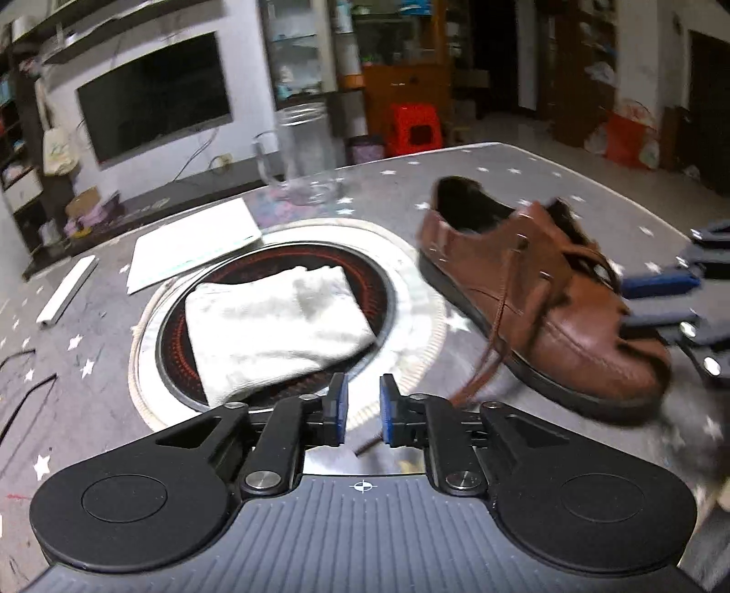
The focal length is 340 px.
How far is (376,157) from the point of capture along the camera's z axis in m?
2.037

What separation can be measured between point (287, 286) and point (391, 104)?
2305 mm

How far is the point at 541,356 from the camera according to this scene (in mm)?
199

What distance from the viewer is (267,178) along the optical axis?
0.489 m

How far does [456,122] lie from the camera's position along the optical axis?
2.236 meters

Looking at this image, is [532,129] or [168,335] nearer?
[168,335]

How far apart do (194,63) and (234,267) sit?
2.103 metres

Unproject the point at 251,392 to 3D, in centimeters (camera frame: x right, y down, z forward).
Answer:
(-8.2, 6.8, 23.4)

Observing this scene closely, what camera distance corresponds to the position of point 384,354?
253mm

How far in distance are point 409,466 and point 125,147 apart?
2.508 metres

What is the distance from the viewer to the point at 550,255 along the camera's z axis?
0.628 ft

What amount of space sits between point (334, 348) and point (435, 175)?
0.389 metres

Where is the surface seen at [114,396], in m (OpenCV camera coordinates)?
(-0.222, 0.087, 0.235)

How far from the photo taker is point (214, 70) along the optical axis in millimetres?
1664

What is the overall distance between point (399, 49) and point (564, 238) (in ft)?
8.644

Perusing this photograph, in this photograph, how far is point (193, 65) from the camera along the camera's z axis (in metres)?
1.585

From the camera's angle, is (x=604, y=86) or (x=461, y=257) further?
(x=604, y=86)

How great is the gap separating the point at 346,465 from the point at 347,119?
2351mm

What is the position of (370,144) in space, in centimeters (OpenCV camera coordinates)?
(4.8, -98.5, 201.9)

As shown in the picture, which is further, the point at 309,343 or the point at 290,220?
the point at 290,220

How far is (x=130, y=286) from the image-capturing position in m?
0.363

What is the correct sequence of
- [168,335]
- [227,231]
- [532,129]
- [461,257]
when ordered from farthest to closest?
[532,129] > [227,231] > [168,335] > [461,257]

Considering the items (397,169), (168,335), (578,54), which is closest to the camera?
(168,335)
